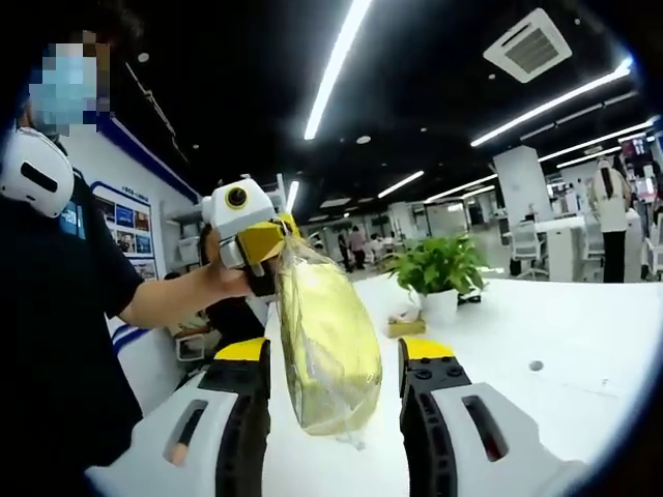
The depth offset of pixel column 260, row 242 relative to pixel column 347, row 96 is -2.02 m.
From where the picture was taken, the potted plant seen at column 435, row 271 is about 0.63 m away.
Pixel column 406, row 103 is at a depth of 2.33 m.
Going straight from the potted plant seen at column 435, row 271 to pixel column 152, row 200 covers 2.67 m.
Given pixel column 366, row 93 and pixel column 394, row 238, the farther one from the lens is pixel column 394, row 238.
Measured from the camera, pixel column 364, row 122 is 2.74 m away.
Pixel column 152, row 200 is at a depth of 1.79 m.
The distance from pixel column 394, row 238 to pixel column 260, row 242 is 5.35 m.
